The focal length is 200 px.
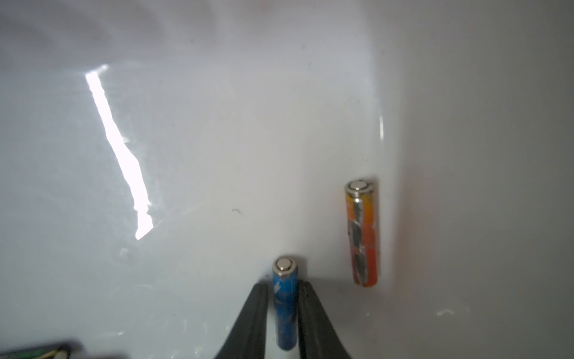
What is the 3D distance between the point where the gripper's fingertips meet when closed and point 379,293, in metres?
0.05

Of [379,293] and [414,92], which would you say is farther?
[379,293]

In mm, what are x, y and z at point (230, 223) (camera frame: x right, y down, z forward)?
(-22, 17, 84)

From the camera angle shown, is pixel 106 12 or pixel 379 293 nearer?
pixel 106 12

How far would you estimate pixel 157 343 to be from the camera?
0.10 m

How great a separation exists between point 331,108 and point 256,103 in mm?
26

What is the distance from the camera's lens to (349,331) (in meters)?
0.11

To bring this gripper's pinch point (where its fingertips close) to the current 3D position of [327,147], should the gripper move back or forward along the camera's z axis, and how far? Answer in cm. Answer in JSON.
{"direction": "back", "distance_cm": 1.8}

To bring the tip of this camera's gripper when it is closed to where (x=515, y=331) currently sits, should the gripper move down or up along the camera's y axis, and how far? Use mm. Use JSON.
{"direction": "down", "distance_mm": 36}

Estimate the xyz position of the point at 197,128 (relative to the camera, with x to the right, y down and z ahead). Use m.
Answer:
(-0.030, -0.016, 0.072)

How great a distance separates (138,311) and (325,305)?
9.0 cm

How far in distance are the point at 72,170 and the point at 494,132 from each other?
0.16 meters

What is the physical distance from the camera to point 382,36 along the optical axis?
66 mm

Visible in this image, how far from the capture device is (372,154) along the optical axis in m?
0.08

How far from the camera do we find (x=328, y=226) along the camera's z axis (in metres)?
0.09

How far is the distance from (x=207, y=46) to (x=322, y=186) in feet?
0.20

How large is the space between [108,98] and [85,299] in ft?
0.27

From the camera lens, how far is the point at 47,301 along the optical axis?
8.8cm

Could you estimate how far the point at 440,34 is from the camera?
68mm

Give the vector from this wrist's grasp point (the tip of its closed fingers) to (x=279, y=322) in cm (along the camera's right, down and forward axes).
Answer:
(-0.2, 0.9, -0.6)

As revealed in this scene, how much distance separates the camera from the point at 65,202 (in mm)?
76

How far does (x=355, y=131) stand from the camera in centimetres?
7.5

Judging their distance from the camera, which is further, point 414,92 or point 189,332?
point 189,332

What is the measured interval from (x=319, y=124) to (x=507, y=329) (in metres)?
0.17

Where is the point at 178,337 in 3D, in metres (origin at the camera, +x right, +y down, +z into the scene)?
(-0.053, 0.074, 0.101)
